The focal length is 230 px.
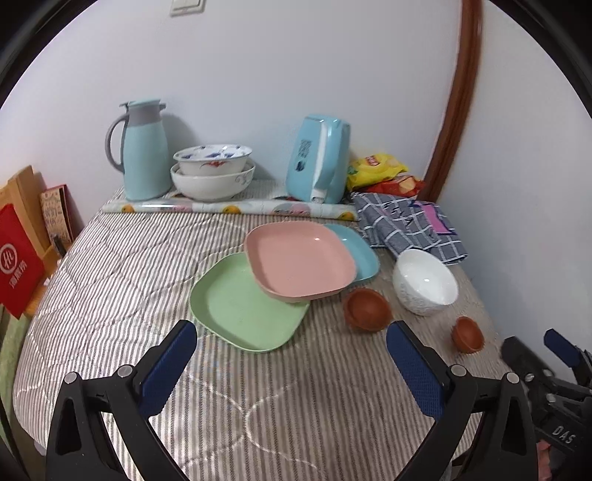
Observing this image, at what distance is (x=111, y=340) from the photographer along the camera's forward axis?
0.215 metres

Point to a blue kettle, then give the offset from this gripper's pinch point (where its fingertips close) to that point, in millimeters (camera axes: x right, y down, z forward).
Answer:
[322,159], offset (61, -231, 295)

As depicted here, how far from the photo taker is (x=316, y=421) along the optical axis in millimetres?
199

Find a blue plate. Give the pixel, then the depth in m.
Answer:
[365, 252], 0.391 m

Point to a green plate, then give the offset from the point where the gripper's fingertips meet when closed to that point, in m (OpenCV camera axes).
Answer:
(241, 307), offset (-0.068, 0.032, 0.162)

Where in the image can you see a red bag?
[17, 263]

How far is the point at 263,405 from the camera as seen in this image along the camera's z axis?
0.678ft

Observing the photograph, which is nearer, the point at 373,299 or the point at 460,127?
the point at 373,299

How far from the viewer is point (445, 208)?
62.1 cm

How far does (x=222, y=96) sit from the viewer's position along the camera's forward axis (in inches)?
17.30

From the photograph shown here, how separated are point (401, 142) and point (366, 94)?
7.53 inches

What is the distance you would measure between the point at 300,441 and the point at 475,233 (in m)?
0.665

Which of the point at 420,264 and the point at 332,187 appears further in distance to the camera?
the point at 332,187

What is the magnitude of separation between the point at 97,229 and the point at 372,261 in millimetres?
563

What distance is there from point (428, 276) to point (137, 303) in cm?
47.4

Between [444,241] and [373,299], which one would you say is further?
[444,241]

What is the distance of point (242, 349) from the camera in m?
0.252

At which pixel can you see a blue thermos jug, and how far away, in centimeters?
[143, 148], 37.4 centimeters

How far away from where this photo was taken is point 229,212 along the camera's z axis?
443 millimetres

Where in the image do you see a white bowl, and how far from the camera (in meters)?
[426, 281], 0.353 meters

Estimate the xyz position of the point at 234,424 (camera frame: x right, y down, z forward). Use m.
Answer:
(-0.060, 0.175, 0.184)

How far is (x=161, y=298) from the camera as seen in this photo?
0.284 meters

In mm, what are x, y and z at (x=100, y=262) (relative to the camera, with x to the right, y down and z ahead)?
(-346, 9, 301)
